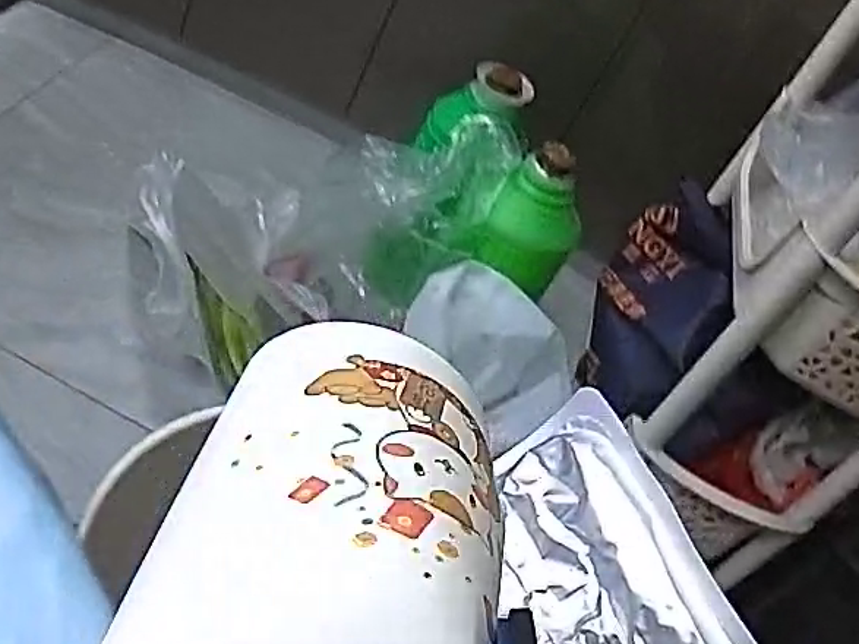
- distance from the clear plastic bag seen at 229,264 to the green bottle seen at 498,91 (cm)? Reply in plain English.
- The Euclidean distance from the clear plastic bag seen at 229,264 to the green bottle seen at 498,91 measures 35.3 cm.
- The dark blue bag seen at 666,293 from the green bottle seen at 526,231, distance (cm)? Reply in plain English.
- Between the dark blue bag seen at 666,293 and the green bottle seen at 526,231, the distance is 17.1 cm.
